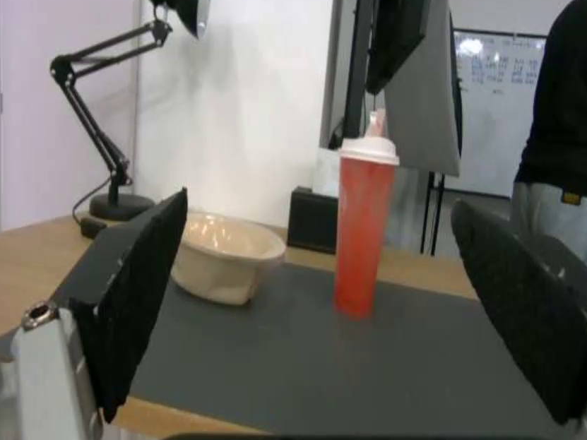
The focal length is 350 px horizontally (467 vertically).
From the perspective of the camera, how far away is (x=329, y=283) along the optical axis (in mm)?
603

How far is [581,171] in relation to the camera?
3.515 ft

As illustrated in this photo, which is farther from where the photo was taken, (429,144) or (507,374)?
(429,144)

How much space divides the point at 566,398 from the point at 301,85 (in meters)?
0.87

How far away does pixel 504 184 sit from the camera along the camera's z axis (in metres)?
2.61

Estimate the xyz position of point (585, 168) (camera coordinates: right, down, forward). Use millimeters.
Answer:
(912, -120, 1063)

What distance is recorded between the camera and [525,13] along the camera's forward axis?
2.56m

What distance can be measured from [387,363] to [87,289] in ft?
1.22

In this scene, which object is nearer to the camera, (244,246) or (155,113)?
(244,246)

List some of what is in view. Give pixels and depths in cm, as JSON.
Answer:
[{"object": "cup", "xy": [364, 232], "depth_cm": 47.3}, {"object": "bowl", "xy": [225, 256], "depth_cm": 42.3}]

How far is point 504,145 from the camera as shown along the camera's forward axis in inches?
101.67

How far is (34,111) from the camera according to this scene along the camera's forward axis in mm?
967

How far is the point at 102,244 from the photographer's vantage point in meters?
0.10

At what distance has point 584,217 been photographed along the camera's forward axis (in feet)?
3.56

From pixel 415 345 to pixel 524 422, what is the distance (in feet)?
0.43

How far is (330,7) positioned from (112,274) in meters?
0.90

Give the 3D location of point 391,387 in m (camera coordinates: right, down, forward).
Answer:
(0.102, 0.131, 0.359)

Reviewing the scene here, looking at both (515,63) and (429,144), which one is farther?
(515,63)
